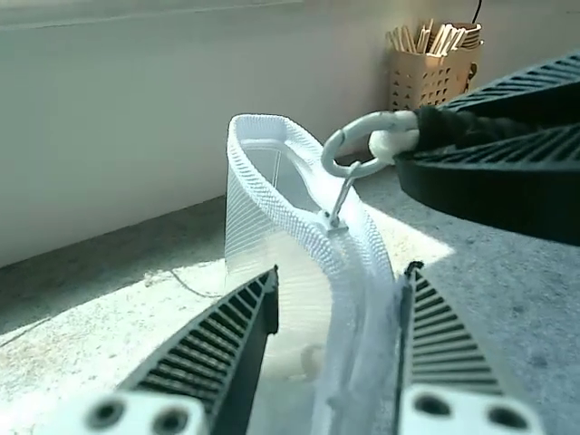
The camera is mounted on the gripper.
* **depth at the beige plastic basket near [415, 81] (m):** 0.630
